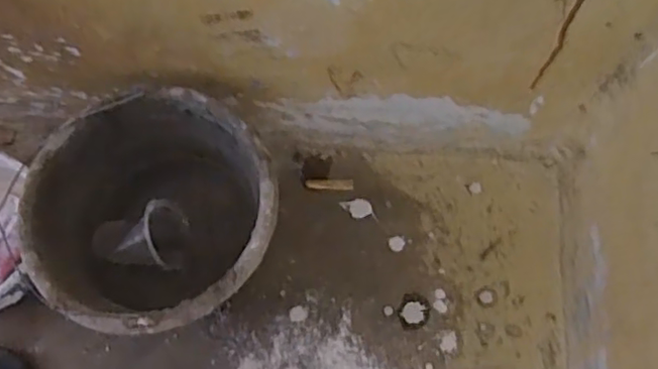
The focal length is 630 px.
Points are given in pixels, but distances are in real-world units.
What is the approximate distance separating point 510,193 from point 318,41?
1.178 feet

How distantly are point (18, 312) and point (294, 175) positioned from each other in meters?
0.370

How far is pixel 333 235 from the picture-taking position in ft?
2.576

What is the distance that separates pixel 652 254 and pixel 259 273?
432 mm

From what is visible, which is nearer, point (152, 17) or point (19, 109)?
point (152, 17)

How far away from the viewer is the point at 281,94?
0.714 metres

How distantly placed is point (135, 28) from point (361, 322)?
411 mm

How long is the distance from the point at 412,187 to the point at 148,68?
35.1cm

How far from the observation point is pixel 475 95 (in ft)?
2.229

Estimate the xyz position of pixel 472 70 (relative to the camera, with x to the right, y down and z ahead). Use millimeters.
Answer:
(143, -114, 633)

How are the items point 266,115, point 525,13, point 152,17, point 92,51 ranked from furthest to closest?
point 266,115 → point 92,51 → point 152,17 → point 525,13

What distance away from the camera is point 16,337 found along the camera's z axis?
0.743 m

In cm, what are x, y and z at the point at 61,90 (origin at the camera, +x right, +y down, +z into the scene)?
(-31.7, -11.2, 75.1)

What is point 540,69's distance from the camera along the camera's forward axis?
2.041 feet

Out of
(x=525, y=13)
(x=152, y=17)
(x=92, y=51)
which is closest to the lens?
(x=525, y=13)

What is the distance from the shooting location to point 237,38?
615mm

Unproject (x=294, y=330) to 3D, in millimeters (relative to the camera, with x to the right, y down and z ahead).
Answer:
(-41, 170, 739)

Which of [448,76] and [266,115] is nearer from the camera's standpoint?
[448,76]

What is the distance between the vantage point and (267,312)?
75.2cm

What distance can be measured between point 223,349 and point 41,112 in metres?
0.383

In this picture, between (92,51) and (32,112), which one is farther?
(32,112)

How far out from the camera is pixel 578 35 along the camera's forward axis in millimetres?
569

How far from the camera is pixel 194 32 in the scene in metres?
0.614
